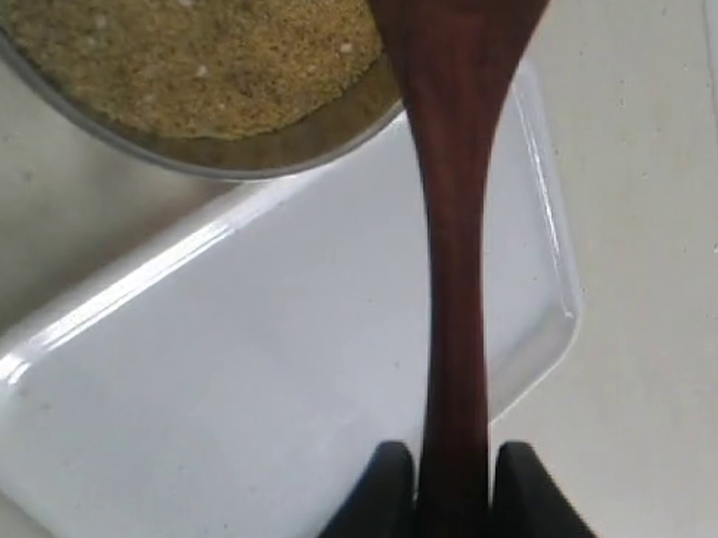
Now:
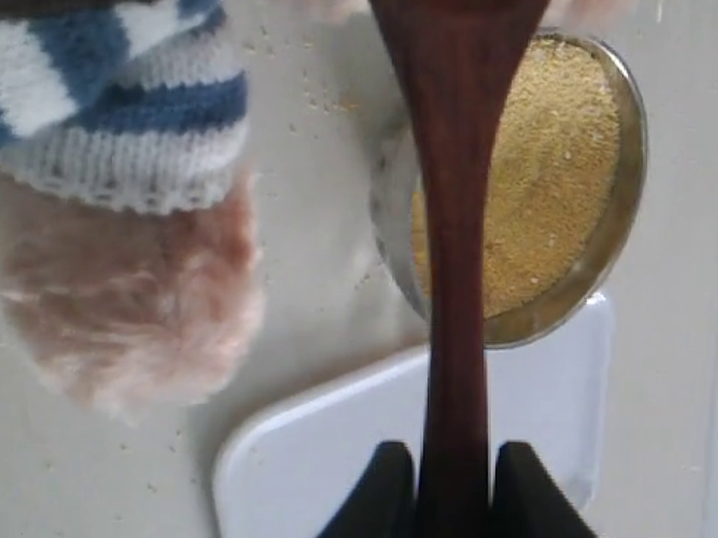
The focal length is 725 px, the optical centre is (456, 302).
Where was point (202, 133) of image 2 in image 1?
out of view
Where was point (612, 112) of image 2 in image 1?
out of view
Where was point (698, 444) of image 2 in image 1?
[705, 220]
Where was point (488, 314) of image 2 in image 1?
[279, 121]
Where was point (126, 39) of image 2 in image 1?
out of view
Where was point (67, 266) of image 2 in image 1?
out of view
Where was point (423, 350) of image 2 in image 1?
[236, 196]
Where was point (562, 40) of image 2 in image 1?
out of view
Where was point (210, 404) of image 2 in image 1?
out of view
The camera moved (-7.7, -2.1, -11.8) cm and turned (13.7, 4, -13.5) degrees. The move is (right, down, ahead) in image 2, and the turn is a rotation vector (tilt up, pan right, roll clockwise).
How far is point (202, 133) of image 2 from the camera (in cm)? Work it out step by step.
Match in image 1: out of view, so can't triangulate
Depth by eye ≈ 12.8 cm
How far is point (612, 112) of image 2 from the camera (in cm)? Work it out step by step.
Match in image 1: out of view, so can't triangulate
Depth by eye ≈ 33.4 cm
